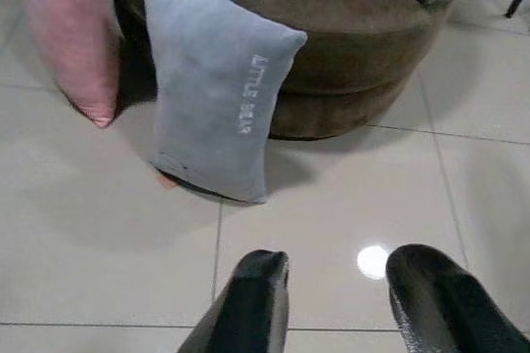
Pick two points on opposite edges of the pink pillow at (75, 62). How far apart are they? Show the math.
Actual size ≈ 15.0 cm
Edges: (47, 64), (118, 61)
Size in the image = √((118 − 47)² + (64 − 61)²) = 71 px
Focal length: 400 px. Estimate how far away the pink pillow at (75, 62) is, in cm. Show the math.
Depth = focal length × actual size / size in the image = 400 × 15.0 / 71 = 84.5 cm
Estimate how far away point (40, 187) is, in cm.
85.3
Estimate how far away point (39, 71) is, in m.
0.992
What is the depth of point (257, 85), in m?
0.650
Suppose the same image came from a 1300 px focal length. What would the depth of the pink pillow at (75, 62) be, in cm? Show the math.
Depth = focal length × actual size / size in the image = 1300 × 15.0 / 71 = 274.6 cm
